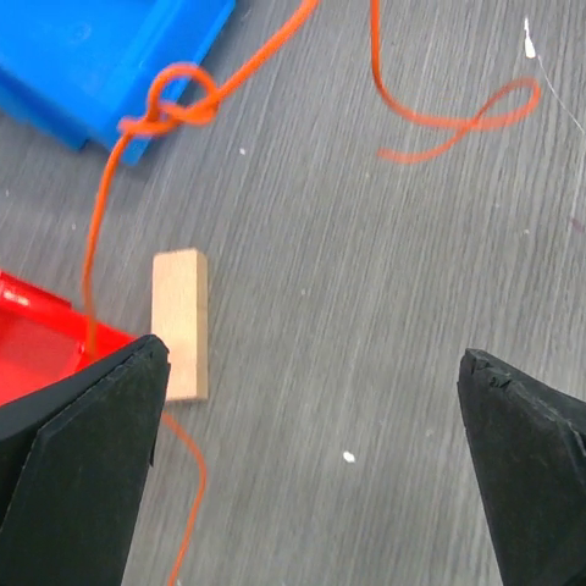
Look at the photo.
Input: To pick up the small wooden block, how wide is it across?
Output: About 2.8 cm.
Input: Need to know how long the small wooden block is before moving on.
Output: About 7.6 cm.
Input: What's the 3D distance the small wooden block at (180, 320) to the knot at (169, 109)?
Output: About 11.6 cm.
Input: Let me know the depth of the small wooden block.
Output: About 25.8 cm.
